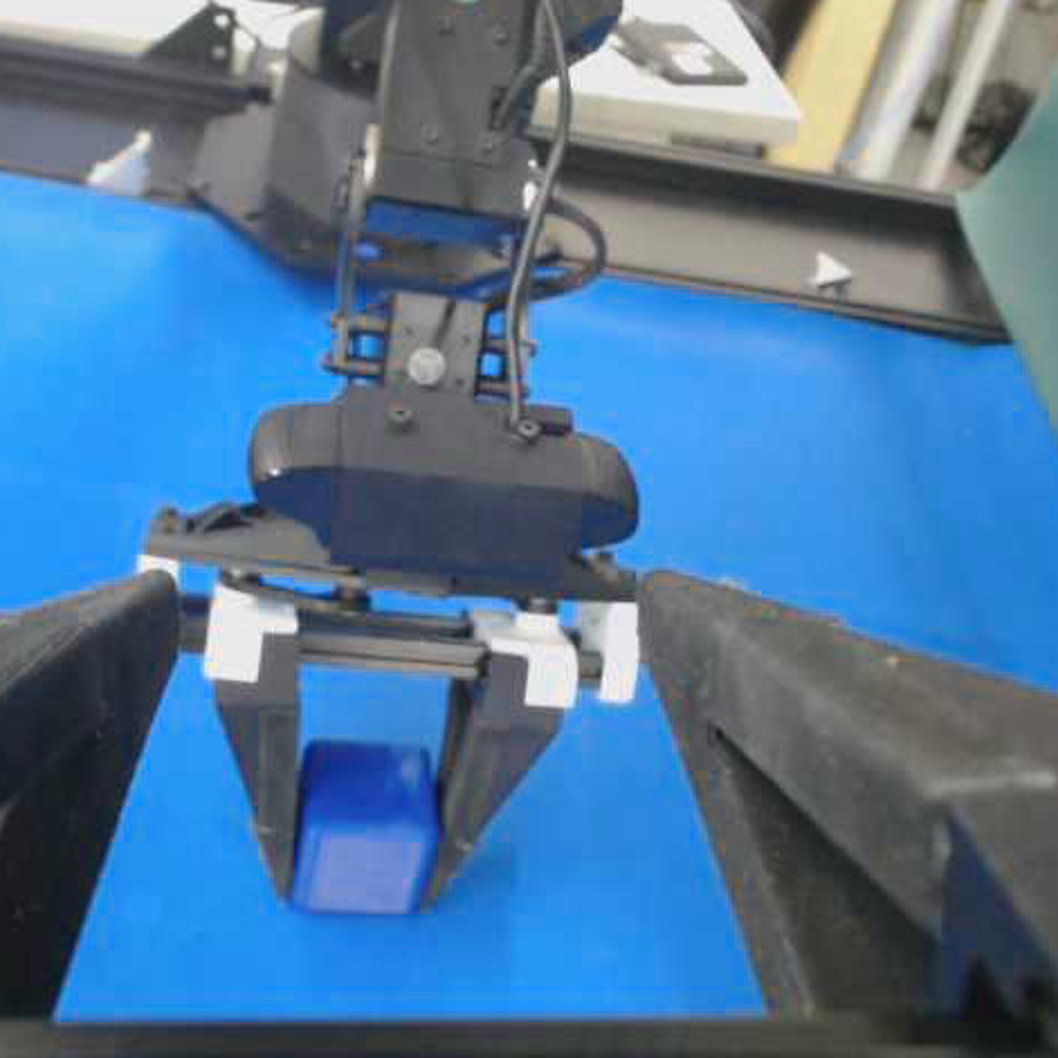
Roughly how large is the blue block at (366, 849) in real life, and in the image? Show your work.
True size ~ 5.3 cm
Edge pixels: (362, 912), (375, 744)
Size in pixels = sqrt((375 - 362)**2 + (912 - 744)**2) = 169 px
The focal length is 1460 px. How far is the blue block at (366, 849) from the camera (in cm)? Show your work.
Distance = focal length * true size / size in pixels = 1460 * 5.3 / 169 = 45.8 cm
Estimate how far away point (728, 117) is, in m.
1.303
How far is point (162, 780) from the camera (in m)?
0.492
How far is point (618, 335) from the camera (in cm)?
78.0
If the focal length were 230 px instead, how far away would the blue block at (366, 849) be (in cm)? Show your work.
Distance = focal length * true size / size in pixels = 230 * 5.3 / 169 = 7.2 cm
